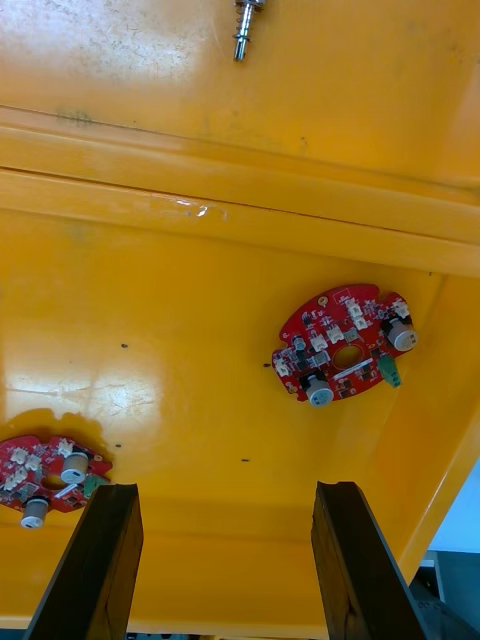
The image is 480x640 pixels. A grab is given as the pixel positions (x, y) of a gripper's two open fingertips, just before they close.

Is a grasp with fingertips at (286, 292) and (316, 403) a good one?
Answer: Yes

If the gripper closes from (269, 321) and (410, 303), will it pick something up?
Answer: Yes

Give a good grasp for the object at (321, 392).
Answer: [[270, 316], [410, 310]]

